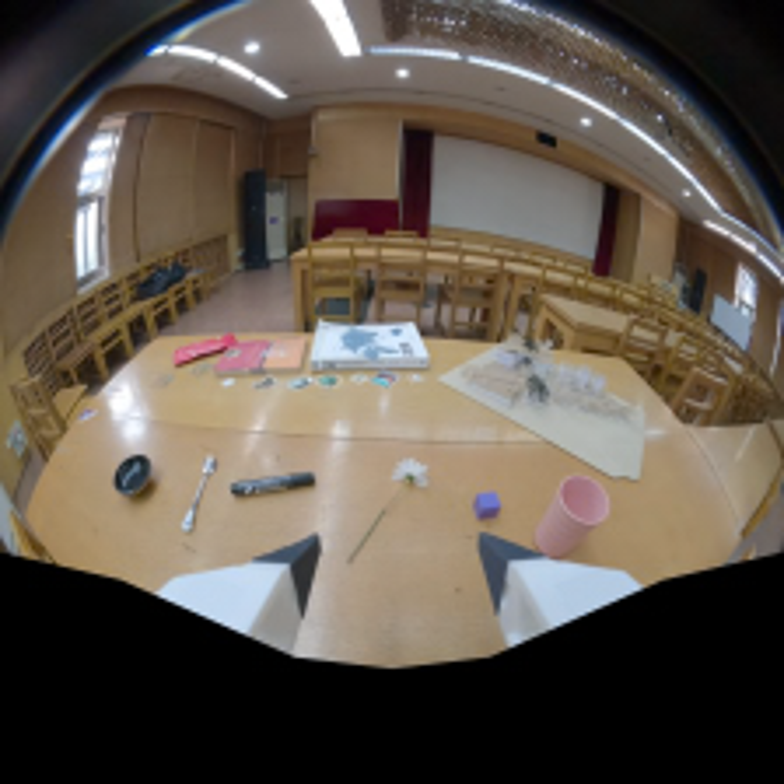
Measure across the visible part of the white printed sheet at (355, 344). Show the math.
Actual span: about 28.9 cm
Edges: (313, 344), (425, 344)
Span in the image = 425 - 313 = 112 px
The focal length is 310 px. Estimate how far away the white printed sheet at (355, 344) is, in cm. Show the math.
Distance = focal length * actual span / span in the image = 310 * 28.9 / 112 = 80.0 cm
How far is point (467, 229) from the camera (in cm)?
593.9
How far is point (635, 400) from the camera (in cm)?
69.4
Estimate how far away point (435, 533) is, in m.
0.385
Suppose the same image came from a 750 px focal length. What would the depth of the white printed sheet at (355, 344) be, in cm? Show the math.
Distance = focal length * actual span / span in the image = 750 * 28.9 / 112 = 193.5 cm
